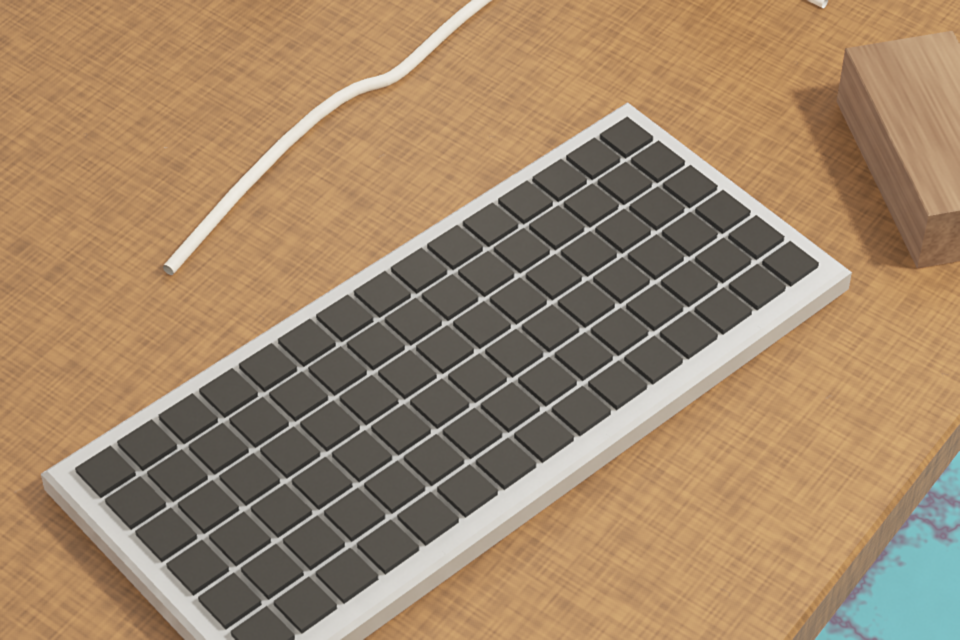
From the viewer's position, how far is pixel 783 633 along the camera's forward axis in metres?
0.83

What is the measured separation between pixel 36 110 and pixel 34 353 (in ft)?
0.46

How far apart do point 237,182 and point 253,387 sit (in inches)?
4.90

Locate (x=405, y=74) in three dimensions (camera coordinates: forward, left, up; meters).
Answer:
(1.016, 0.033, 0.108)

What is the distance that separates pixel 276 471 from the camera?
2.817 feet

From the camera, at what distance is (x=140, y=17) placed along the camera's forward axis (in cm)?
104.3

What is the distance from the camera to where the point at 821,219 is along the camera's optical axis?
0.96 m

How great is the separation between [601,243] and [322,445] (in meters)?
0.15

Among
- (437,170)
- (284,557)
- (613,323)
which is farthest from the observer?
(437,170)

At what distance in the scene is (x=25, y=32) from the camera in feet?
3.40

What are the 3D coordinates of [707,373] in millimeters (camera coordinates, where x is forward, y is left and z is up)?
(891, -88, -21)

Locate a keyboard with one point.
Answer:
(444, 392)

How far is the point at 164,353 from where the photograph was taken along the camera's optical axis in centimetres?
91.4

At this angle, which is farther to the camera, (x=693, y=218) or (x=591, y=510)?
(x=693, y=218)

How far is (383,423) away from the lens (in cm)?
87.0

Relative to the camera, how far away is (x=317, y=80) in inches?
40.02

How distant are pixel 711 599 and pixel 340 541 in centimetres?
13.6

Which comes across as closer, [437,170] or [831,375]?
[831,375]
